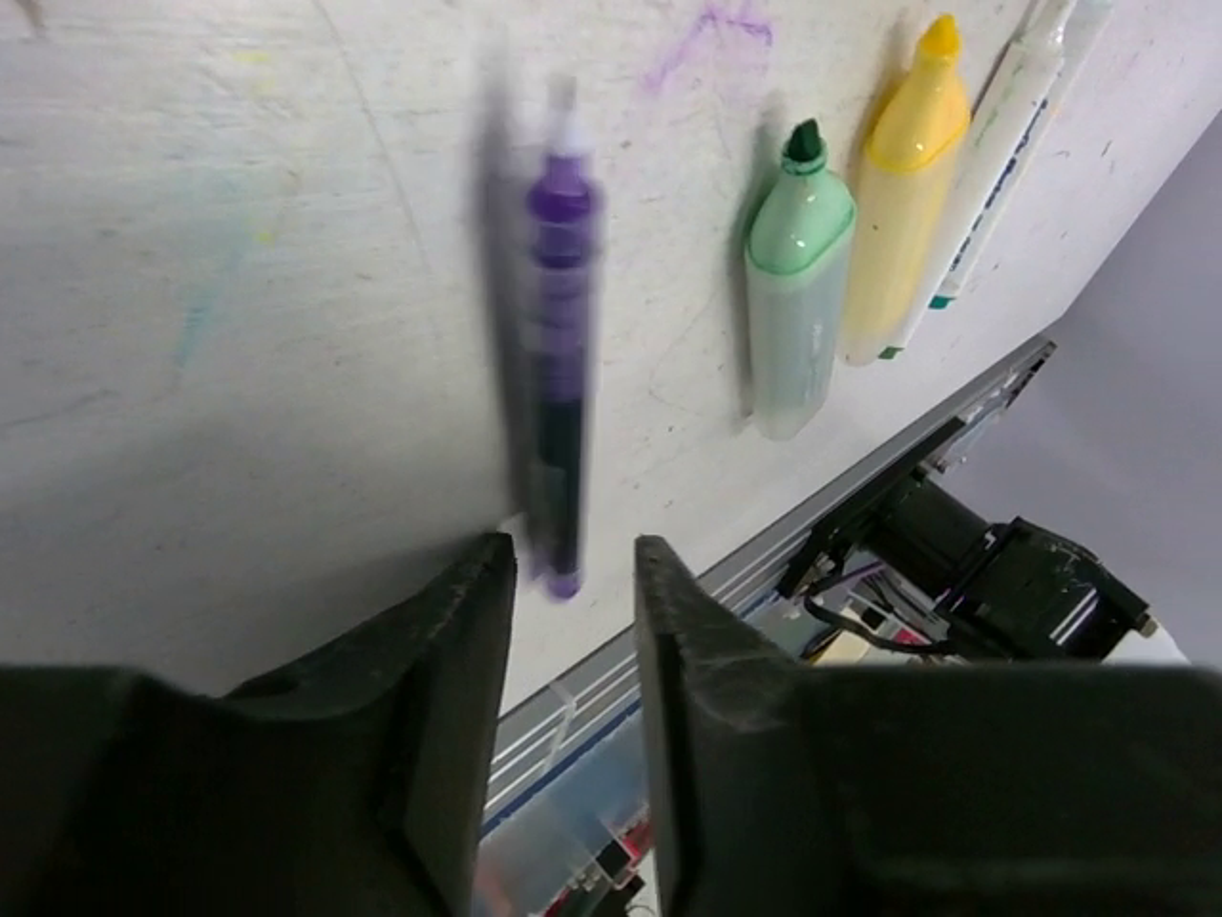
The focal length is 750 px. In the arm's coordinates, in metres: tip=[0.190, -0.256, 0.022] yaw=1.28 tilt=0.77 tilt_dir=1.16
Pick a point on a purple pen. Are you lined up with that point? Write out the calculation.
Purple pen: pixel (552, 362)
Going straight down, the gripper lands at: (543, 525)
Offset right in the image ≈ 0.006 m
Offset up in the image ≈ 0.045 m
Image right, in the arm's axes = (cos(yaw), sin(yaw)) = (cos(1.28), sin(1.28)) = (0.287, 0.958)
Image up, in the arm's axes = (-sin(yaw), cos(yaw)) = (-0.958, 0.287)
Move = offset right × image right + offset up × image up = 0.006 × (0.287, 0.958) + 0.045 × (-0.958, 0.287) = (-0.041, 0.019) m
Target = tip + move = (0.190, -0.256) + (-0.041, 0.019) = (0.149, -0.237) m
Length of the move = √((-0.041)² + 0.019²) = 0.045 m
Lined up (within 0.02 m)? 0.045 ≥ 0.02, so no
